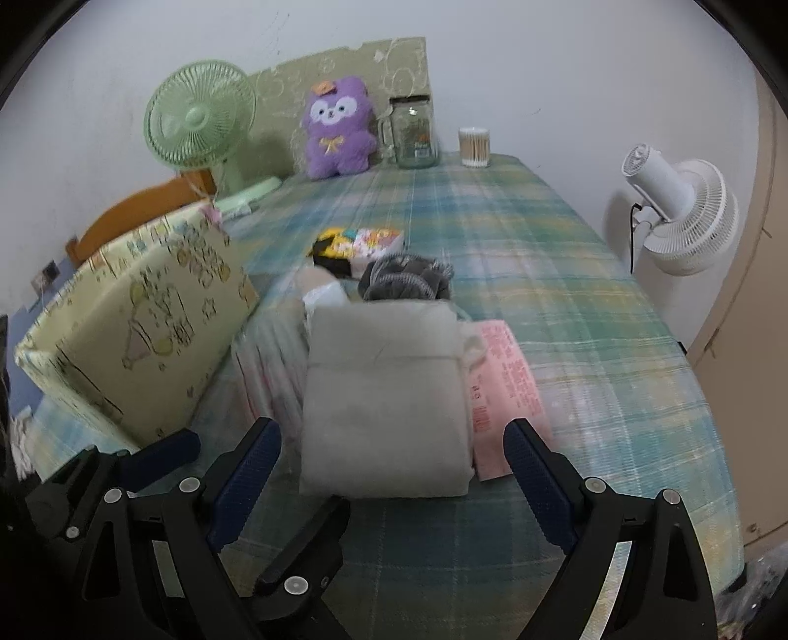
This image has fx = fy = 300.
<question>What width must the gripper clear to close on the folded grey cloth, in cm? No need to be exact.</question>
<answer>7</answer>
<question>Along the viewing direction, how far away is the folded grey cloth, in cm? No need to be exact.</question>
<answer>12</answer>
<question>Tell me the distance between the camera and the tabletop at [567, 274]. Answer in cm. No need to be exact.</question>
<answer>22</answer>
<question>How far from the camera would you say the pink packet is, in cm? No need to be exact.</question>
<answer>14</answer>
